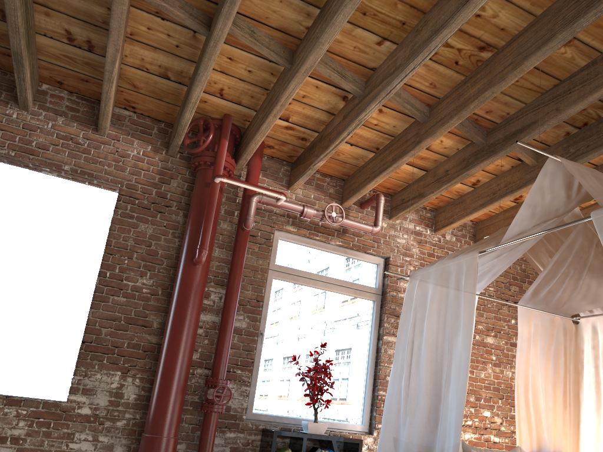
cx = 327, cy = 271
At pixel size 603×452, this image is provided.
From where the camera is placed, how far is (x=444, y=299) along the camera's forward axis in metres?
3.45

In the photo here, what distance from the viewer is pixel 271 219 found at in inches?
195

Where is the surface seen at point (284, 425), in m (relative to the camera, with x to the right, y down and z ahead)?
(-0.38, 1.38, 4.63)

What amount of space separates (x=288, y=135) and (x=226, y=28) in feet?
5.20

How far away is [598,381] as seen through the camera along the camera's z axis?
4.38 m

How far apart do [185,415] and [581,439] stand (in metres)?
3.35

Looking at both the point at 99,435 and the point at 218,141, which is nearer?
the point at 99,435

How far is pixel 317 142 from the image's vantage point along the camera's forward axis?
461 cm

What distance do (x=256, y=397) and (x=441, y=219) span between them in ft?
9.02

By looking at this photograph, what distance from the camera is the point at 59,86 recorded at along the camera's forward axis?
14.2 ft

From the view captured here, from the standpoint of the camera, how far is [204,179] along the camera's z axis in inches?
175

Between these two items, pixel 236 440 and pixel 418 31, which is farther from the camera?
pixel 236 440

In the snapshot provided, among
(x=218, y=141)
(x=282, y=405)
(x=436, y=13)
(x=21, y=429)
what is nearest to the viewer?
(x=436, y=13)

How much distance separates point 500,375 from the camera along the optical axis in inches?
229

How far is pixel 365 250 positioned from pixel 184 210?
1852 millimetres

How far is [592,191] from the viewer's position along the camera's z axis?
2.78 m

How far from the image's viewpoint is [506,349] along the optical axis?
19.4 ft

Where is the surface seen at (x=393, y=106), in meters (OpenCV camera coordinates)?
(0.52, -1.31, 4.16)

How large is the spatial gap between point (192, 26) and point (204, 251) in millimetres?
1619

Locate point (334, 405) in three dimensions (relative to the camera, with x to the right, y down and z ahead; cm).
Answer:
(7, 129, 497)

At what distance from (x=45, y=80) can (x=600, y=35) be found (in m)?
4.16

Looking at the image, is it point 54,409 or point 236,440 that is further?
point 236,440

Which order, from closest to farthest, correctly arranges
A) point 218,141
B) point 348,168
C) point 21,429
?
1. point 21,429
2. point 218,141
3. point 348,168
